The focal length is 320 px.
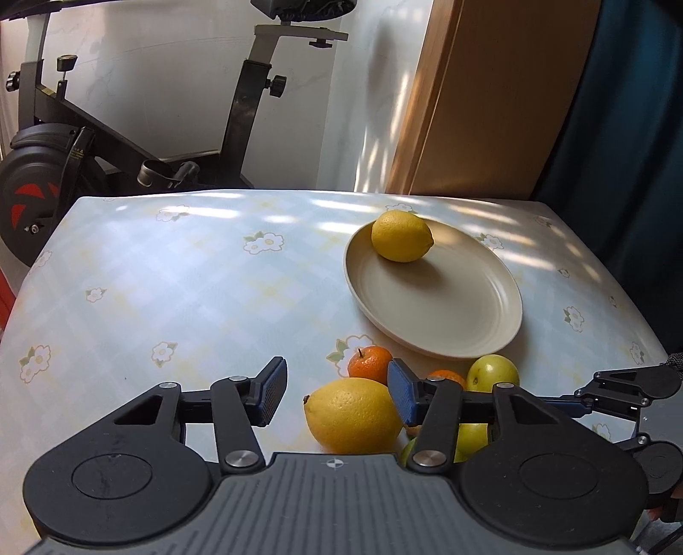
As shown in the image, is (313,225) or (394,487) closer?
(394,487)

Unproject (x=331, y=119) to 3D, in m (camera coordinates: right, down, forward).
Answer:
(-0.016, -0.524, 0.882)

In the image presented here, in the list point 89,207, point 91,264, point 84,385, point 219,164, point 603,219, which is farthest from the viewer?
point 219,164

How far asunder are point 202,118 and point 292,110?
0.284m

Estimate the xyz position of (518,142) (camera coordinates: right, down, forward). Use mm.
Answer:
(330, -268, 468)

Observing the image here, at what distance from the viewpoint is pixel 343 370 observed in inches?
9.94

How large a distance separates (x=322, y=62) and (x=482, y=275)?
831 mm

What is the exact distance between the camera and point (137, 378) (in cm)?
21.3

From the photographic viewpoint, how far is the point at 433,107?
40.2cm

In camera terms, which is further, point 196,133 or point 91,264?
point 196,133

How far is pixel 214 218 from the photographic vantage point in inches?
14.25

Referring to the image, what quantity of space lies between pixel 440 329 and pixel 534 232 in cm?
32.4

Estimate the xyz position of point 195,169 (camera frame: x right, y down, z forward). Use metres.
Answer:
(-0.260, -0.222, 0.517)

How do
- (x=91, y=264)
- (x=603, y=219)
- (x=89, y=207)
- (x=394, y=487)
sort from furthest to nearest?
1. (x=603, y=219)
2. (x=89, y=207)
3. (x=91, y=264)
4. (x=394, y=487)

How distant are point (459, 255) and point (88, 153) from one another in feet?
2.646

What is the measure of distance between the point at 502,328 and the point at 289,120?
909 millimetres

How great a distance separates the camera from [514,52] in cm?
33.0

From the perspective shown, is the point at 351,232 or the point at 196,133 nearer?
the point at 351,232

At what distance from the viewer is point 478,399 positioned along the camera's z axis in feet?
0.303

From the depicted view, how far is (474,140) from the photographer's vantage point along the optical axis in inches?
17.85

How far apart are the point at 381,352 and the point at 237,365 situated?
0.113m

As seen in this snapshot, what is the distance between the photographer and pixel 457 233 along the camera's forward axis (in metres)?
0.371

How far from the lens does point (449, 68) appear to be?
0.351 meters
